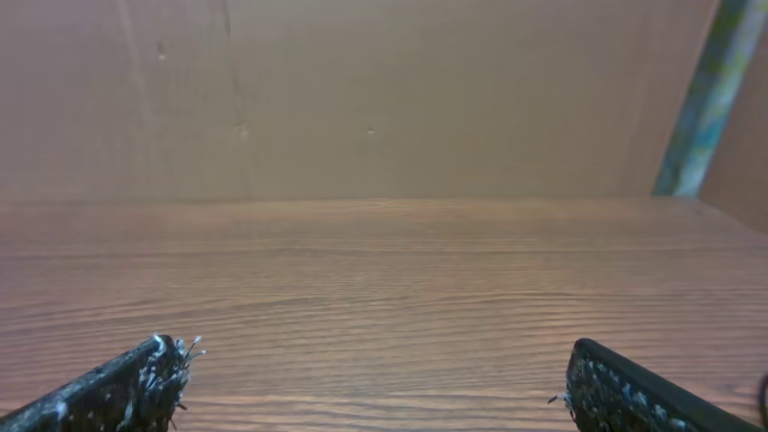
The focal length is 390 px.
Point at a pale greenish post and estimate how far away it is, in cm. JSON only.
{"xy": [708, 97], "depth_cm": 59.0}
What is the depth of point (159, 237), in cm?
52.5
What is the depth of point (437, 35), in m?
0.541
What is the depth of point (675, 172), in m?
0.641
